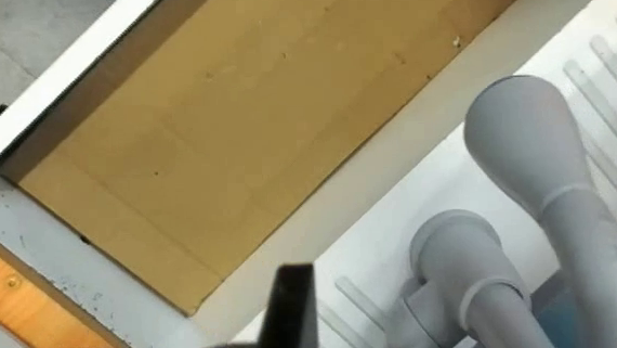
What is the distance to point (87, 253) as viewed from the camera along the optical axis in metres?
0.48

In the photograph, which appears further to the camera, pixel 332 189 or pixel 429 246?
pixel 332 189

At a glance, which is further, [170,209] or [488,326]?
[170,209]

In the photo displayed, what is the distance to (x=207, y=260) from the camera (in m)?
0.51

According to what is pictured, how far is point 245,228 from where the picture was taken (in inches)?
20.00

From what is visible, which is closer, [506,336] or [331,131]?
[506,336]

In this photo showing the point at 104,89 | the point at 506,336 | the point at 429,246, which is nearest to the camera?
the point at 506,336

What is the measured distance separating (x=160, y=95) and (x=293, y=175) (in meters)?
0.09

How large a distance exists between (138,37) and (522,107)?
0.799 feet

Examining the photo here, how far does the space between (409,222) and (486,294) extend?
8.5 cm

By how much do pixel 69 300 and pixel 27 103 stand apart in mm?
102

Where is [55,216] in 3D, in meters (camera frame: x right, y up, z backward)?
(-0.148, -0.025, -0.488)

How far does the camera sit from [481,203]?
415 millimetres

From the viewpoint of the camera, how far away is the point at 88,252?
48.6 cm

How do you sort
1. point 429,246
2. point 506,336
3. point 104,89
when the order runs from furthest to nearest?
point 104,89, point 429,246, point 506,336

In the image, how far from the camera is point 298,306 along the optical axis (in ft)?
0.45

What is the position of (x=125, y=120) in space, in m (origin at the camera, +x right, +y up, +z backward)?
(-0.105, 0.030, -0.477)

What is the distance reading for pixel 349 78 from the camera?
1.606ft

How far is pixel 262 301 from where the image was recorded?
444 millimetres

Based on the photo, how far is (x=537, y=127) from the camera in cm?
30.1

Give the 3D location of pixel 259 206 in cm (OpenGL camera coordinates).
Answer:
(-3.0, -2.1, -50.5)

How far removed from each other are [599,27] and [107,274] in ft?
1.02

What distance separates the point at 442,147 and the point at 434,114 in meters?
0.05
